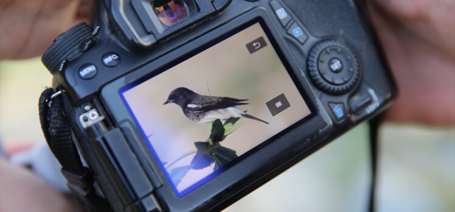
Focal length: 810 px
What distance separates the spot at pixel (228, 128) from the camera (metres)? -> ~0.321 m
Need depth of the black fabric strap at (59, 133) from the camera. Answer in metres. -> ~0.312 m
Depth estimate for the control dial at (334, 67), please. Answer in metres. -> ~0.339 m
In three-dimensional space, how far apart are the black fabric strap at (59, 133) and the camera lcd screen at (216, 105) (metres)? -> ~0.062 m
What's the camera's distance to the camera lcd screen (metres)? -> ~0.322 m
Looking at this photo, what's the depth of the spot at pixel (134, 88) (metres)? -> ~0.311 m
